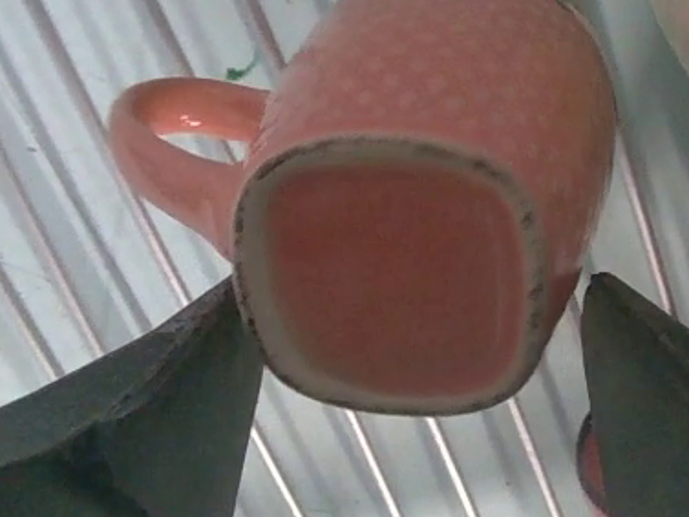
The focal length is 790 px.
Looking through the camera, the surface at <375, 81> is about 11.1 centimetres away.
Looking through the camera, the surface at <589, 179> is about 12.2 centimetres away.
Looking through the camera, the surface at <265, 477> is about 29.1 centimetres away.
Looking through the camera, the surface at <242, 316> is about 12.4 centimetres away.
Looking through the camera, the surface at <223, 105> is about 16.1 centimetres away.
Looking through the camera, the surface at <190, 88> is about 16.2 centimetres away.
The surface at <507, 338> is at a depth of 11.8 centimetres.
